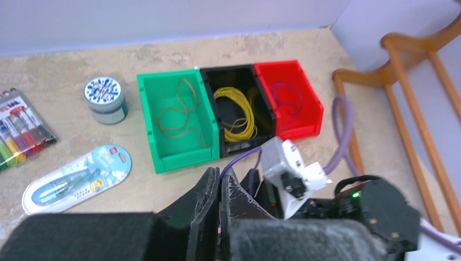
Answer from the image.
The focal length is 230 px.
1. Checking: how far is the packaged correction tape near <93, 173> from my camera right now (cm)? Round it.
Approximately 40 centimetres
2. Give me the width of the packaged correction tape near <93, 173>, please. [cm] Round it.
Approximately 7 centimetres
